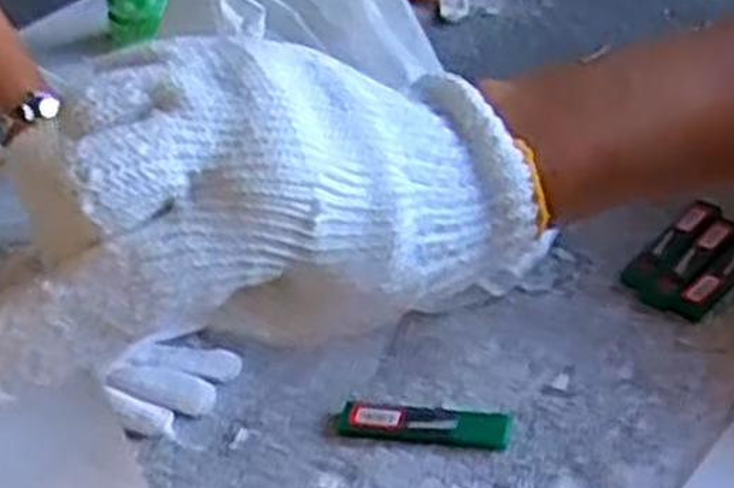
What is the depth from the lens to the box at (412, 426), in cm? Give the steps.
Opposite edges: (334, 418), (510, 433)
Physical size across the view ≈ 12.0 cm
Size in the image = sqrt((510 - 334)^2 + (433 - 418)^2) = 177 px
Focal length ≈ 1080 px
Depth = focal length * physical size / size in the image = 1080 * 12.0 / 177 = 73.2 cm
